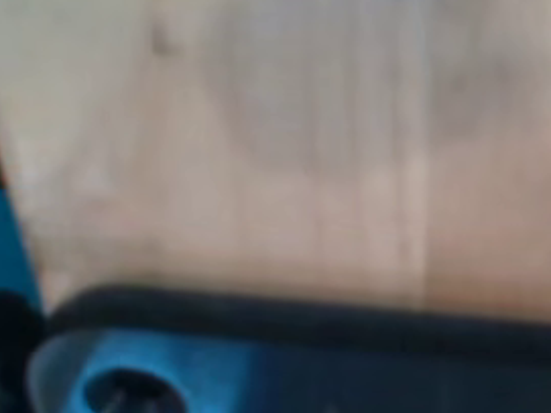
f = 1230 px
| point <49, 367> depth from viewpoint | 14 centimeters. |
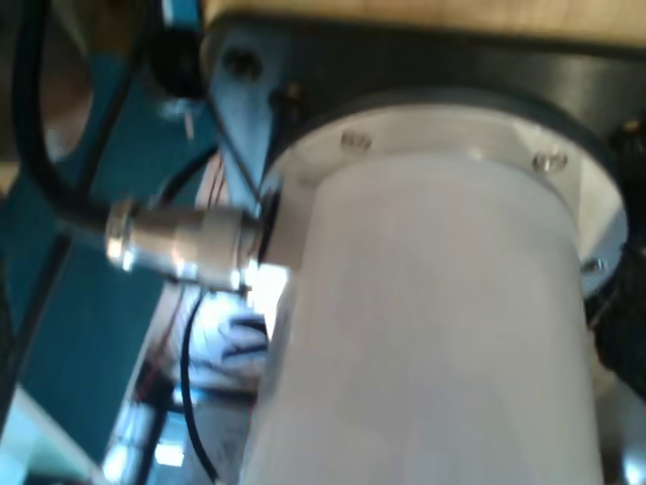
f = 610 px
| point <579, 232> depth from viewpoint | 20 centimeters. |
